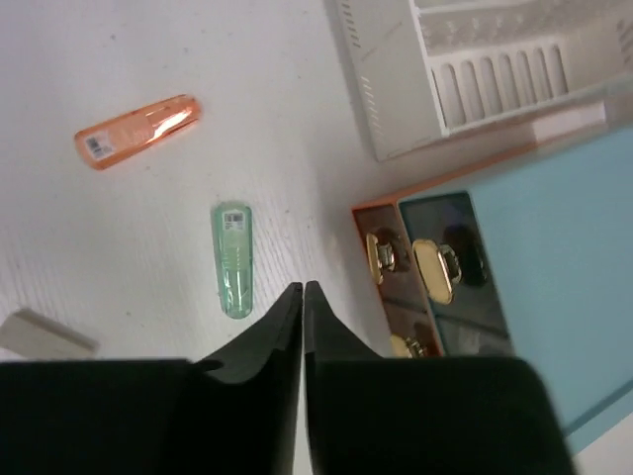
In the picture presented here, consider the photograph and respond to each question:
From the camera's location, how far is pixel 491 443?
0.030 m

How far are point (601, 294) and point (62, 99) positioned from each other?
1.183 feet

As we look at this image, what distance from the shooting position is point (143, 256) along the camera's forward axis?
0.276m

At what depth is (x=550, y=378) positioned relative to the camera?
21.1 cm

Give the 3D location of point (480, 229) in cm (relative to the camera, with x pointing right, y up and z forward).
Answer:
(8.0, 0.6, 19.4)

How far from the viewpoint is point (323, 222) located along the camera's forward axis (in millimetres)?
322

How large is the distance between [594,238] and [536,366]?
0.266 ft

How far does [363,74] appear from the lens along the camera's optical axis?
1.047 feet

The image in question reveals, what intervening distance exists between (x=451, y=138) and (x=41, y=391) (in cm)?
30.8

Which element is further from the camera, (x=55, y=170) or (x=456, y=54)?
(x=456, y=54)

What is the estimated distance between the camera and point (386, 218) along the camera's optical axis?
0.276 metres

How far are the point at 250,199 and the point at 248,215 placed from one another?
18 mm

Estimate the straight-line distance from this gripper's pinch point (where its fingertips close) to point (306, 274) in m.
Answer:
0.168

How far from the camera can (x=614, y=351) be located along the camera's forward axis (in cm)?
22.8

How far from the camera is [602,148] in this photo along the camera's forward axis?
0.729ft

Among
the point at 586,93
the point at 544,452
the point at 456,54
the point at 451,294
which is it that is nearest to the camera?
the point at 544,452

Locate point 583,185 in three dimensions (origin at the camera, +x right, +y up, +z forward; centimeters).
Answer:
(14.9, 3.1, 21.7)

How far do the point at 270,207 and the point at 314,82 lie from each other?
10.9 cm

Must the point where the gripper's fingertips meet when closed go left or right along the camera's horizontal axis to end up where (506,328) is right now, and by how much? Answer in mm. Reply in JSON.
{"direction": "right", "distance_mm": 103}

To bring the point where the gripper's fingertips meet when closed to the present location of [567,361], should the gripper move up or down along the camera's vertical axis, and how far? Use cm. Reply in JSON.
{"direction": "down", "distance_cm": 4.8}

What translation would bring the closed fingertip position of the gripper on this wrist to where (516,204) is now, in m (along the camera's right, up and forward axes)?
(0.108, 0.038, 0.052)

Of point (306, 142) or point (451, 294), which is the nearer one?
point (451, 294)

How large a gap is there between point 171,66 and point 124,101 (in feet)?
0.140

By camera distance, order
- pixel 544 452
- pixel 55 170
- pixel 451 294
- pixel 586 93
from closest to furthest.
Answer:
pixel 544 452
pixel 451 294
pixel 55 170
pixel 586 93

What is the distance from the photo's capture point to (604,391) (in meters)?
0.225

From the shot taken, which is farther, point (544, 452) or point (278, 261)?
point (278, 261)

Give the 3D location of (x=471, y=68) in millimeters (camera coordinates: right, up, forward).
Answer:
(145, 163, 368)
